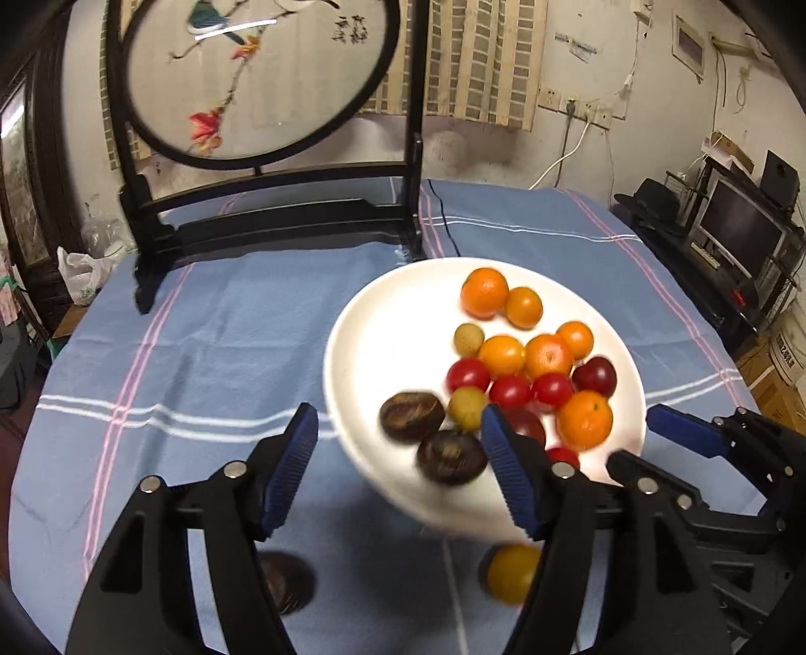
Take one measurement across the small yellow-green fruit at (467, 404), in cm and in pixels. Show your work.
True size ≈ 2.8 cm
Endpoints: (460, 428), (473, 386)
Size in the image = √((473 − 460)² + (428 − 386)²) = 44 px
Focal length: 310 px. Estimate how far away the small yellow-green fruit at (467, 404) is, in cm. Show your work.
Depth = focal length × true size ÷ size in the image = 310 × 2.8 ÷ 44 = 19.7 cm
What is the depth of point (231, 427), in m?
0.199
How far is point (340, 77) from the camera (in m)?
0.226
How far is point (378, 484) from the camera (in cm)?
14.8
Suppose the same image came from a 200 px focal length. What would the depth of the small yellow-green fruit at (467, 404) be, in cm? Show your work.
Depth = focal length × true size ÷ size in the image = 200 × 2.8 ÷ 44 = 12.7 cm
